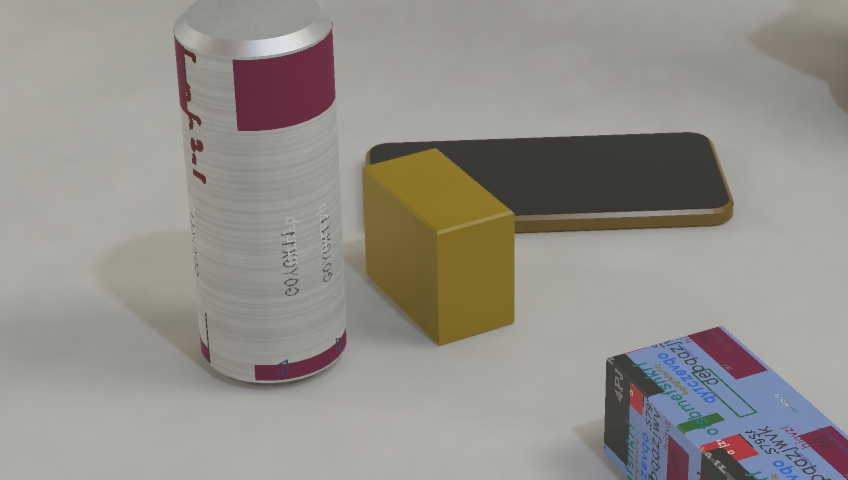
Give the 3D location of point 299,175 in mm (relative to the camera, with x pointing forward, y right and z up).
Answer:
(695, -42, 22)

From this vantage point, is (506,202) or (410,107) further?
(410,107)

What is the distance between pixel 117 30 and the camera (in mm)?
1012

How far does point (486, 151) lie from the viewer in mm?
874

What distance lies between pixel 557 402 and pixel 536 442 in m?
0.025

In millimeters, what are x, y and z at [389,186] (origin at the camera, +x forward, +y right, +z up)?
(763, -13, 20)

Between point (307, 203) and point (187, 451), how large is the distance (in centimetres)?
9.3

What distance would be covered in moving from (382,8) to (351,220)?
216 millimetres

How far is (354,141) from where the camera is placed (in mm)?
902

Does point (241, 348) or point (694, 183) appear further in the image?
point (694, 183)

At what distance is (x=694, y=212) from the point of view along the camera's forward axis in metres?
0.826

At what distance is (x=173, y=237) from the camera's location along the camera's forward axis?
83.2cm

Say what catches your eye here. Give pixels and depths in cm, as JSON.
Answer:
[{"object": "can", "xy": [263, 186], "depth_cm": 69.2}, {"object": "phone", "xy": [592, 179], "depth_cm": 85.0}]

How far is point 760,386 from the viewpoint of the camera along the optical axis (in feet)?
2.164

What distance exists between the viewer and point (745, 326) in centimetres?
76.5

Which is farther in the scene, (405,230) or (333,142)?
(405,230)

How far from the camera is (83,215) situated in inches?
33.42

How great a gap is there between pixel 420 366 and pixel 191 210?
101 mm
